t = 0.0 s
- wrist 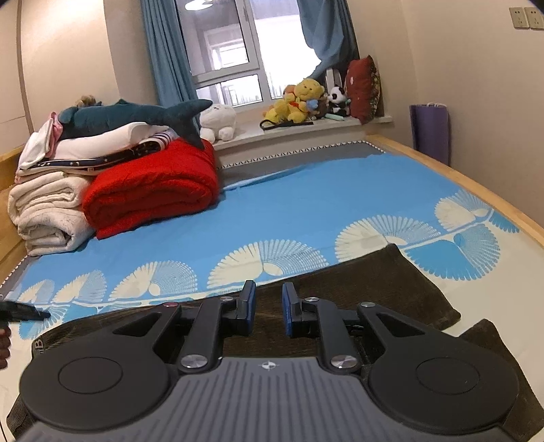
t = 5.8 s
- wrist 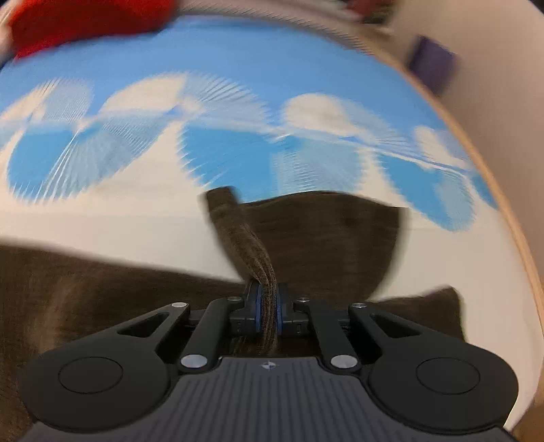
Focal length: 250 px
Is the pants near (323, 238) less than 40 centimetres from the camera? Yes
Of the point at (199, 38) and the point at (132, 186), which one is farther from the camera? The point at (199, 38)
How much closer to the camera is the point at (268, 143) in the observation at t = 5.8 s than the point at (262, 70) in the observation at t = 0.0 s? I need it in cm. 152.2 centimetres
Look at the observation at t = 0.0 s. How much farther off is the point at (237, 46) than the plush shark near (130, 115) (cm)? 83.0 centimetres
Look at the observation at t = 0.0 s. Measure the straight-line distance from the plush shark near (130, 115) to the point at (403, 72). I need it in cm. 145.7 centimetres
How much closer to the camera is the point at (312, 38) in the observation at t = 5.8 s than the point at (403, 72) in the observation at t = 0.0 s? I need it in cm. 39.5 centimetres
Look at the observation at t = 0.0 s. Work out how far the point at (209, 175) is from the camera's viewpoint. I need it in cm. 92.1 centimetres
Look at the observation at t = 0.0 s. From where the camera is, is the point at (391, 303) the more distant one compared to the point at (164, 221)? No
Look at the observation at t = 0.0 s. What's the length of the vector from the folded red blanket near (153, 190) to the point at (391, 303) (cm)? 83.1 centimetres
